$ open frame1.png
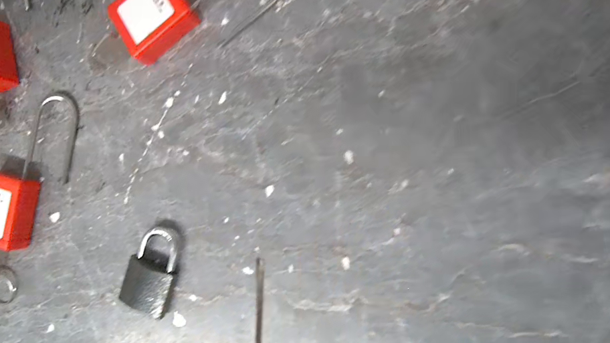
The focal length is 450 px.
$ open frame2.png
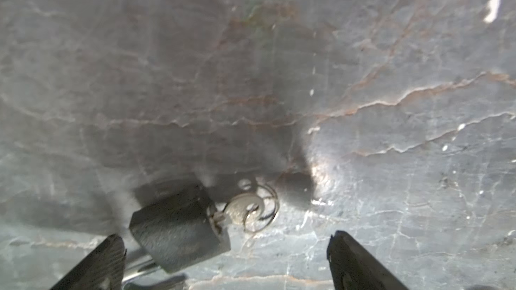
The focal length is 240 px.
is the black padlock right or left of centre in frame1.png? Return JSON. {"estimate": "left"}
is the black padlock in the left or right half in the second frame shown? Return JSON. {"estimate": "left"}
